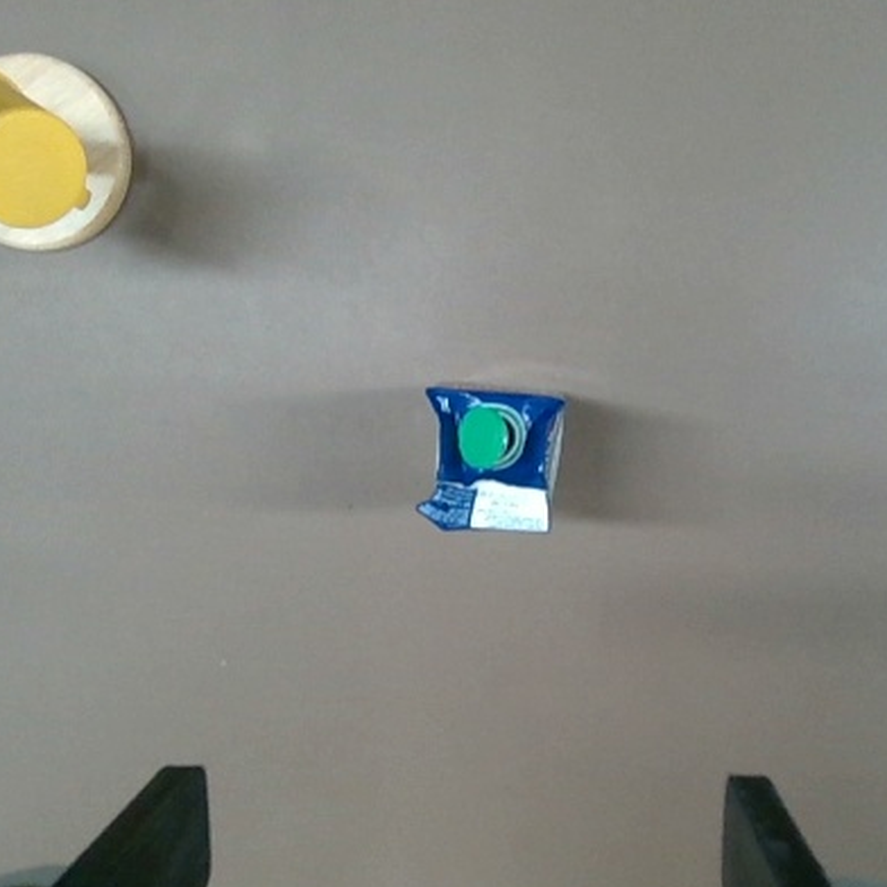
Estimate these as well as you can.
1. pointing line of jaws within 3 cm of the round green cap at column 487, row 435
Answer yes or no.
no
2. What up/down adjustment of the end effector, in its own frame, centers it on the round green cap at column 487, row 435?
You'd move 0.066 m up.
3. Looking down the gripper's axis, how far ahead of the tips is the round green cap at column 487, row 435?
The round green cap at column 487, row 435: 0.277 m.
